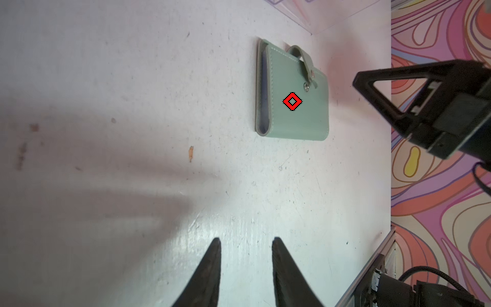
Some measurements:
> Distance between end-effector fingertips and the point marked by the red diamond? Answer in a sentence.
It's 0.119 metres.
